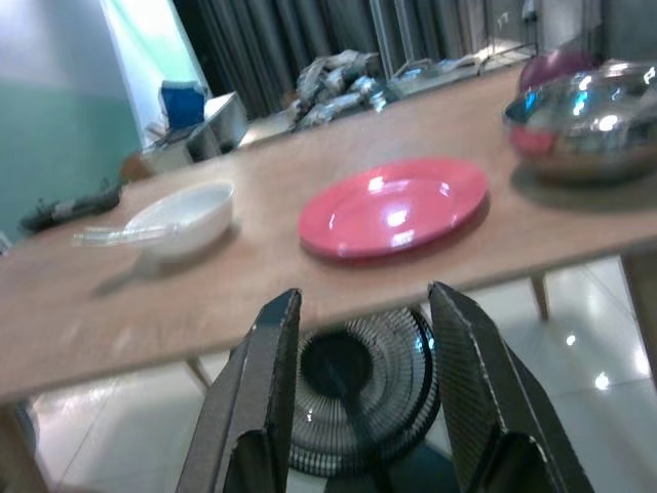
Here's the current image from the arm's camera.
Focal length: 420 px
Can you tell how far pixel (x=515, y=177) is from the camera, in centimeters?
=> 42.6cm
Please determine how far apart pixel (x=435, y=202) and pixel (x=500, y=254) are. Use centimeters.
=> 11.6cm
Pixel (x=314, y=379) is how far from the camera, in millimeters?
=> 669mm
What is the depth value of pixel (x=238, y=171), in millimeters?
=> 803mm
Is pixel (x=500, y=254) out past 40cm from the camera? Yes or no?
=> no
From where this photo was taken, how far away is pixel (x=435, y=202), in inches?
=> 17.2in
